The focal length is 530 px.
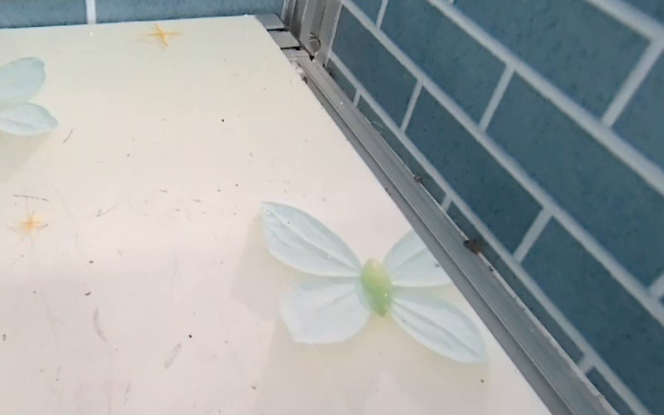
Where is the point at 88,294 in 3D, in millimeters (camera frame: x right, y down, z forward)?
(-99, 32, 203)

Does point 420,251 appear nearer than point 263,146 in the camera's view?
Yes

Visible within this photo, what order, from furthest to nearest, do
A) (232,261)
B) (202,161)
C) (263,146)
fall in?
(263,146) > (202,161) > (232,261)

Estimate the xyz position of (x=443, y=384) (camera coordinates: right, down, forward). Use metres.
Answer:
(0.042, 0.066, 0.222)

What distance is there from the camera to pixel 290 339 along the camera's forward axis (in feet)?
0.709

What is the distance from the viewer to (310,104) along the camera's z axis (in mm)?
353

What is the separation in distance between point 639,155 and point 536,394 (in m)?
0.108

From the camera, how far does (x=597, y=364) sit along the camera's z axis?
305mm

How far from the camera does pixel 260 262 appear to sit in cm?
24.3

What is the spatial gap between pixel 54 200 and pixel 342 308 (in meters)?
0.143

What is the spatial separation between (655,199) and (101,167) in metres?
0.251

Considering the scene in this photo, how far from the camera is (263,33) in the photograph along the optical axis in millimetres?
413

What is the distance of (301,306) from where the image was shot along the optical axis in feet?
0.756

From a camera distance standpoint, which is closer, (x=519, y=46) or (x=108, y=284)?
(x=108, y=284)

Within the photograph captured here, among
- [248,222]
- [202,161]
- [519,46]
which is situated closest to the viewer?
[248,222]

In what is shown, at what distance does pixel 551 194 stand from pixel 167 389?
22.7 centimetres

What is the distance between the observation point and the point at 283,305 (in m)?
0.229

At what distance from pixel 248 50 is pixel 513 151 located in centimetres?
17.8

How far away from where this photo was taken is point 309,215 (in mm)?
277

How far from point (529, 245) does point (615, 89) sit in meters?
0.083

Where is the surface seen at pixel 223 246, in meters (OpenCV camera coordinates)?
(-0.050, 0.017, 0.245)

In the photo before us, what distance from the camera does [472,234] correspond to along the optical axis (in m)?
0.373

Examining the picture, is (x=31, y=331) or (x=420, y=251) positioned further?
(x=420, y=251)
